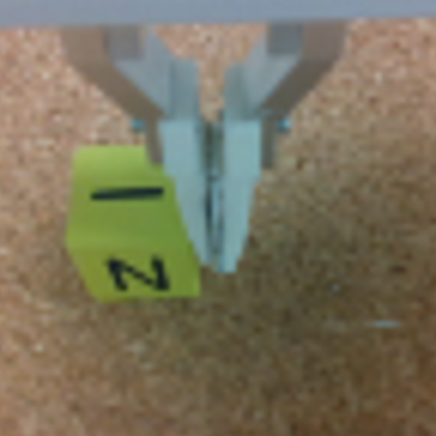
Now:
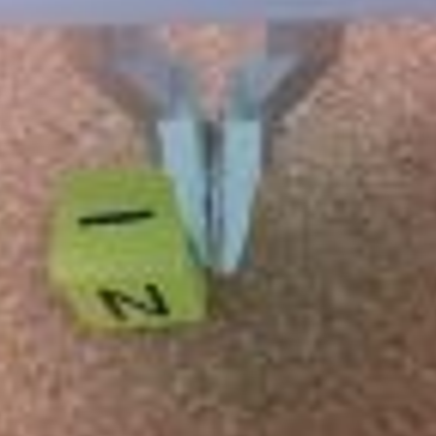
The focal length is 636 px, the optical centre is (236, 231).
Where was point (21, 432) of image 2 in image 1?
out of view
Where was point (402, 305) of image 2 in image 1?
[33, 248]
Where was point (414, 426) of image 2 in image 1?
[24, 346]
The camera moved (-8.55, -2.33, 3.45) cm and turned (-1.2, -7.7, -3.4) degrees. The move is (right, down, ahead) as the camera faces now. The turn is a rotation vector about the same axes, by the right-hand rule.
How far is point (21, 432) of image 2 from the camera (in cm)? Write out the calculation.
In image 1: out of view, so can't triangulate
Estimated depth ≈ 17.7 cm
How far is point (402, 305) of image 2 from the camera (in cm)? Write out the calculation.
In image 1: (33, 248)
Lens distortion: small
Corrected for the turn = (33, 248) rotated by (1.2, 7.7, 3.4) degrees = (124, 225)
Disparity in x = 124 - 402 = -278 px
Pixels from centre = 124 - 236 = -112 px
Depth = (focal length × move right - pixels from centre × move ahead) / disparity = (636 × (-8.55) - (-112) × 3.45) / (-278) = (-5437.8 - (-386.4)) / (-278) = -5051.4 / (-278) = 18.2 cm
